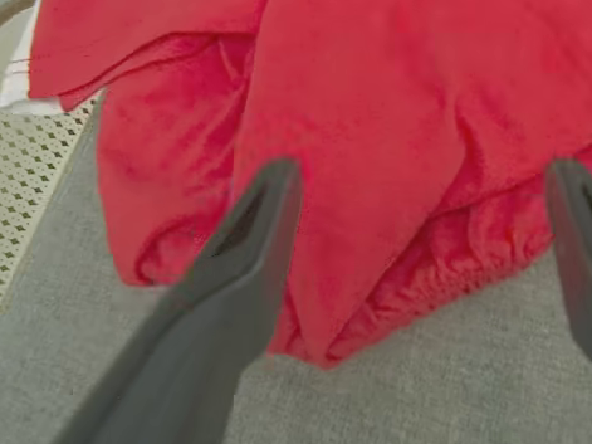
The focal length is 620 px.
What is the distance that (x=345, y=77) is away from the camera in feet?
0.53

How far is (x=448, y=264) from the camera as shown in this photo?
0.502 ft

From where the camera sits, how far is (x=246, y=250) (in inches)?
3.42

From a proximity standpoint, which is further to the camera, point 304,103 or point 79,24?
point 79,24

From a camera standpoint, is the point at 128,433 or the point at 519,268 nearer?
the point at 128,433

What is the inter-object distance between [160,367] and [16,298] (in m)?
0.17

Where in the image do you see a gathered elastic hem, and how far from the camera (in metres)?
(473, 249), 0.152 metres

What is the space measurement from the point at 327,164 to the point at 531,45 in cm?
6.4

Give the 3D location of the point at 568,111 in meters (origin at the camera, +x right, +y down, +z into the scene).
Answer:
(0.071, -0.028, 0.150)

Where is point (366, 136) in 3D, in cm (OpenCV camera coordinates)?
(1.8, -2.1, 15.3)

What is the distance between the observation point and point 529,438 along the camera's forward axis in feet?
0.52

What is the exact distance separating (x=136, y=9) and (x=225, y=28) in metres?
0.04

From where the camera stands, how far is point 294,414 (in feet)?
0.59

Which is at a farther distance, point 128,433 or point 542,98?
point 542,98

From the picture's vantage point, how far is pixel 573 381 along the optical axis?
0.16 meters

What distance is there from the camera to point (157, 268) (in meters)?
0.17

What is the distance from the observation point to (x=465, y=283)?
0.513 feet

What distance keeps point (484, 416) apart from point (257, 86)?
0.353 ft
